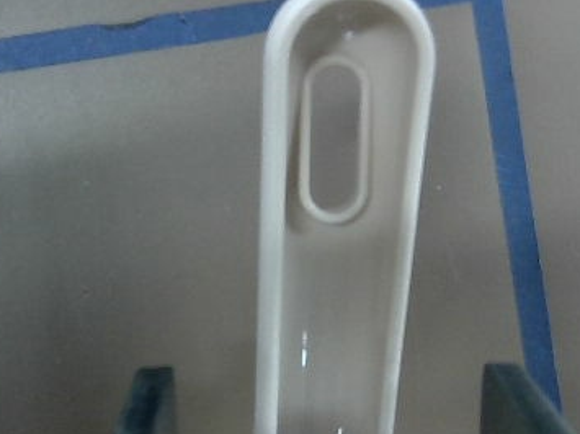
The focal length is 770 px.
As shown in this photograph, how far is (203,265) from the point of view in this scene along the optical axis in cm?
23.2

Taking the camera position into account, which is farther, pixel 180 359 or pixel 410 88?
pixel 180 359

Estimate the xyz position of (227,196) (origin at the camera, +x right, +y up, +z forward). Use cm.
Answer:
(-1.9, 0.6, 23.2)

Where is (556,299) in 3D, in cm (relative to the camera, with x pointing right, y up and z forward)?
(8.4, -2.6, 24.4)

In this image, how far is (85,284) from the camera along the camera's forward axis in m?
0.229

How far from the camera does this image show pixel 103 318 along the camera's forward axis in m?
0.231

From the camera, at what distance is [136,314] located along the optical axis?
23.1 centimetres

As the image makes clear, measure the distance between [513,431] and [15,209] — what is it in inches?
6.27

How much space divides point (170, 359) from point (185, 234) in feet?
0.127

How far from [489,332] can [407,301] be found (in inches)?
1.16

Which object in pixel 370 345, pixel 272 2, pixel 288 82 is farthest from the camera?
pixel 272 2

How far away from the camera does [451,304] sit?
0.241 meters

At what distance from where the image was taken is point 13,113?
8.82 inches

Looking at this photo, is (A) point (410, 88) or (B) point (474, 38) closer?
(A) point (410, 88)

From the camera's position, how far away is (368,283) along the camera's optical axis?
211 millimetres

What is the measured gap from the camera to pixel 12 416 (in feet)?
0.754

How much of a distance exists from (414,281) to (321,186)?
0.137 ft

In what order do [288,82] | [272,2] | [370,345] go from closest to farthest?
1. [288,82]
2. [370,345]
3. [272,2]

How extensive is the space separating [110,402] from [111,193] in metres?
0.064

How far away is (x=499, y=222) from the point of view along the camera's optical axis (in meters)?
0.240

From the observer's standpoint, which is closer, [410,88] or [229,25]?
[410,88]

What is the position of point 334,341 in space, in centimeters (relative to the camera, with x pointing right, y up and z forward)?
(1.2, -3.3, 20.5)
